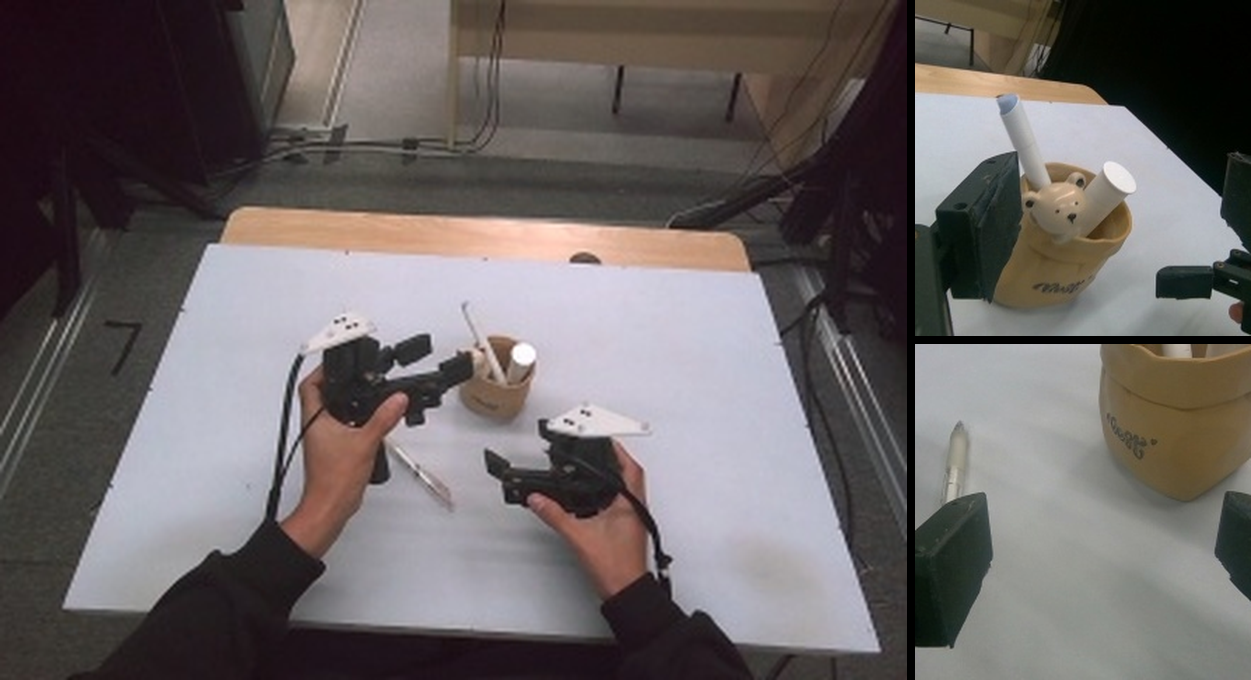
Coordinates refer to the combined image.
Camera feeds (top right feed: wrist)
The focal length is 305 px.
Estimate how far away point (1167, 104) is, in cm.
125.3
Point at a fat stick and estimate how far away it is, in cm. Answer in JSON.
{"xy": [1110, 185], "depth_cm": 18.9}
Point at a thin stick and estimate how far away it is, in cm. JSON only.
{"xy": [1023, 140], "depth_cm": 16.6}
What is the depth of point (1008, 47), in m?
1.83
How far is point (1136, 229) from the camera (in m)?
0.33
